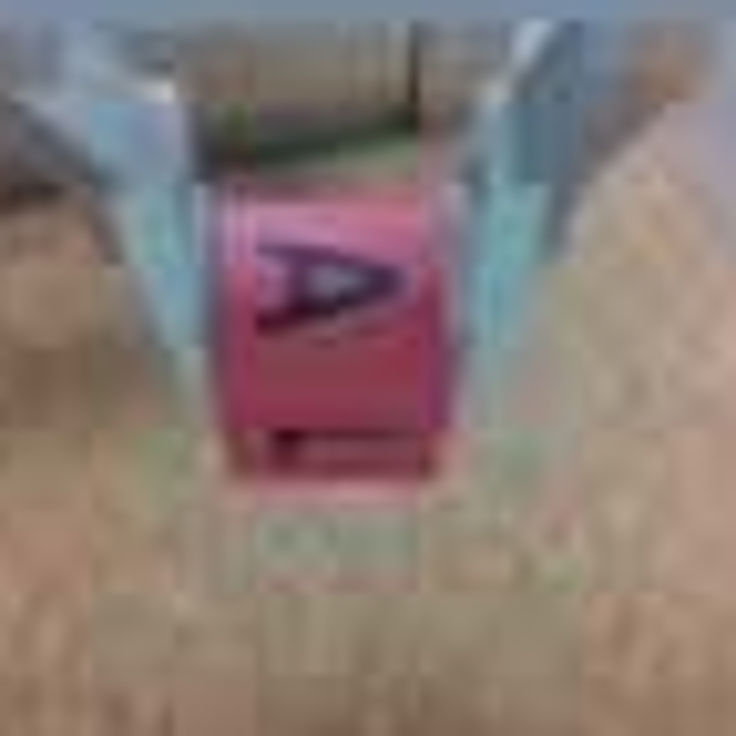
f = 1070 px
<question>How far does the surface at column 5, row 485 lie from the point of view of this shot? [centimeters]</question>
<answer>Depth: 30.7 centimeters.</answer>
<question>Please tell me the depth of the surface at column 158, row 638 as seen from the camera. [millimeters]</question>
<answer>That's 284 millimeters.</answer>
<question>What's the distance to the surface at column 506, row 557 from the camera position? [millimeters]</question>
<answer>I'd say 301 millimeters.</answer>
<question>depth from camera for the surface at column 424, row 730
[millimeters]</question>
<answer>Roughly 274 millimeters.</answer>
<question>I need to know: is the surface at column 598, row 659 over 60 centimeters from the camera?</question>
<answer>No</answer>
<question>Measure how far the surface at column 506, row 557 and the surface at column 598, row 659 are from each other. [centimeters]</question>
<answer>Straight line: 3.6 centimeters.</answer>
